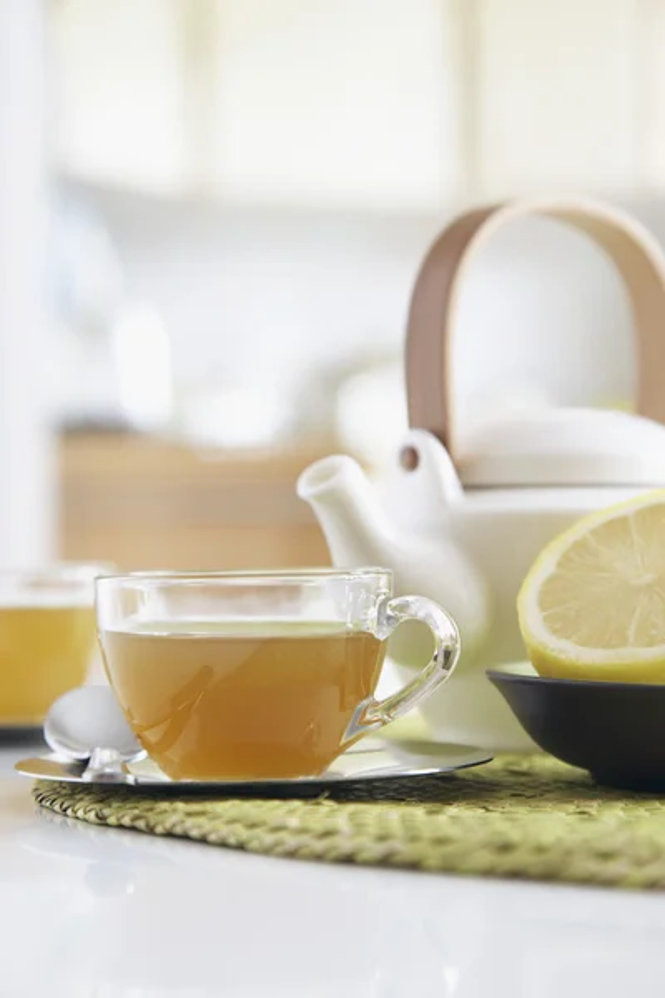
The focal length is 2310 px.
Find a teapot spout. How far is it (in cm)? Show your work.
Pixel: (346, 511)
Opposite edges: (320, 461), (376, 564)
Span in the image = sqrt((376 - 320)^2 + (564 - 461)^2) = 117 px
Physical span ≈ 4.3 cm
Distance from the camera = focal length * physical span / span in the image = 2310 * 4.3 / 117 = 84.9 cm
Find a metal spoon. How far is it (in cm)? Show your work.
Pixel: (92, 732)
Opposite edges: (59, 699), (127, 769)
Span in the image = sqrt((127 - 59)^2 + (769 - 699)^2) = 98 px
Physical span ≈ 3.3 cm
Distance from the camera = focal length * physical span / span in the image = 2310 * 3.3 / 98 = 77.8 cm
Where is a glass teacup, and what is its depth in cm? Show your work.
Pixel: (260, 666)
Opposite edges: (107, 672), (456, 659)
Span in the image = sqrt((456 - 107)^2 + (672 - 659)^2) = 349 px
Physical span ≈ 10.9 cm
Distance from the camera = focal length * physical span / span in the image = 2310 * 10.9 / 349 = 72.1 cm
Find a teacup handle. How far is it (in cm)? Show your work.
Pixel: (424, 677)
Opposite edges: (346, 744), (434, 602)
Span in the image = sqrt((434 - 346)^2 + (744 - 602)^2) = 167 px
Physical span ≈ 5.3 cm
Distance from the camera = focal length * physical span / span in the image = 2310 * 5.3 / 167 = 73.3 cm
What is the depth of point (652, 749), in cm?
71.5
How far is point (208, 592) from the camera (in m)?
0.716
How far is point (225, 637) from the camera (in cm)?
71.4
